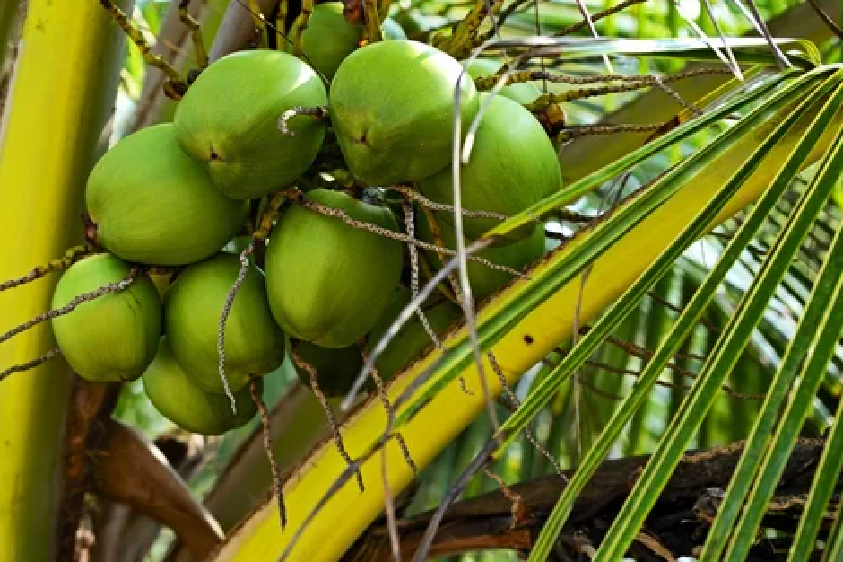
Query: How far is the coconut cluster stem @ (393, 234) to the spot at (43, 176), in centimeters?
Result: Roughly 73.5 cm
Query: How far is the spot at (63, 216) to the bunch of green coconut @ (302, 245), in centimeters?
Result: Roughly 53.3 cm
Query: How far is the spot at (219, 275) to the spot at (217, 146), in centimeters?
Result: Roughly 22.8 cm
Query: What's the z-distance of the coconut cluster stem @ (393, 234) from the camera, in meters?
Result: Roughly 2.256 m
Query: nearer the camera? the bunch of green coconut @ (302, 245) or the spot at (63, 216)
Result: The bunch of green coconut @ (302, 245)
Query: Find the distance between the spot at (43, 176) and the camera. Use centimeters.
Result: Roughly 281.5 cm
